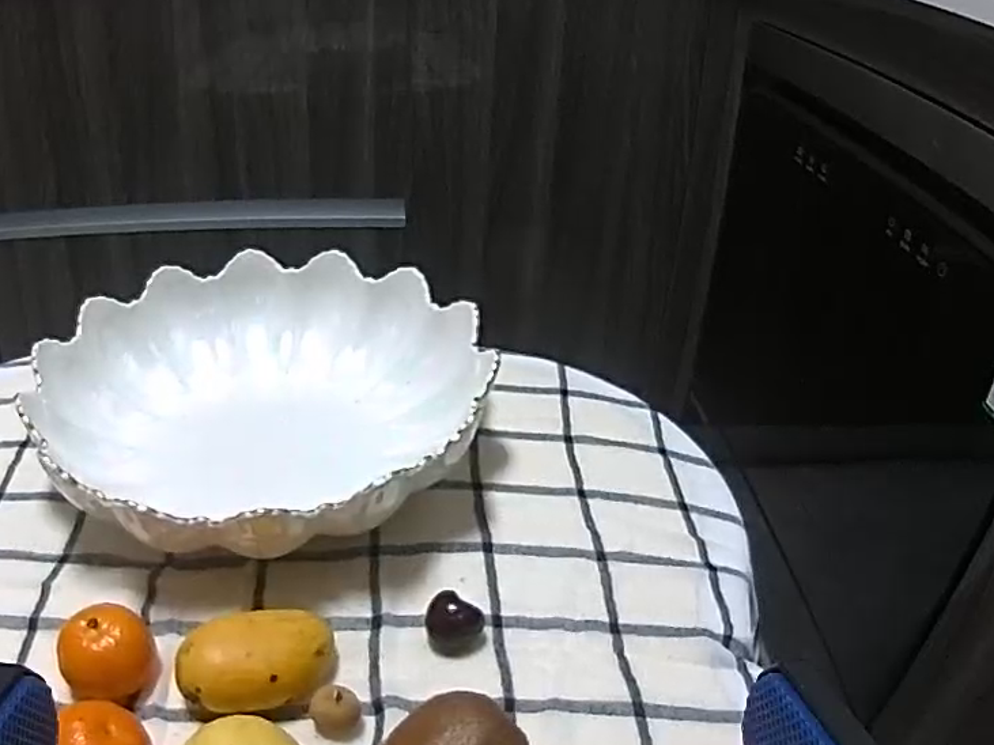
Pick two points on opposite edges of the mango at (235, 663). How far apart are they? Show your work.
Actual size: about 7.5 cm
Edge pixels: (174, 663), (337, 663)
Apparent size = 337 - 174 = 163 px
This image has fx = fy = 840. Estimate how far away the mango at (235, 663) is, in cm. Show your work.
Distance = focal length * actual size / apparent size = 840 * 7.5 / 163 = 38.7 cm
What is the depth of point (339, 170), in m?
1.00
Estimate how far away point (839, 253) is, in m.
0.71
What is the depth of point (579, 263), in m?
1.07
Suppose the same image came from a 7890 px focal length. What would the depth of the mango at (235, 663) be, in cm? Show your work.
Distance = focal length * actual size / apparent size = 7890 * 7.5 / 163 = 363.0 cm
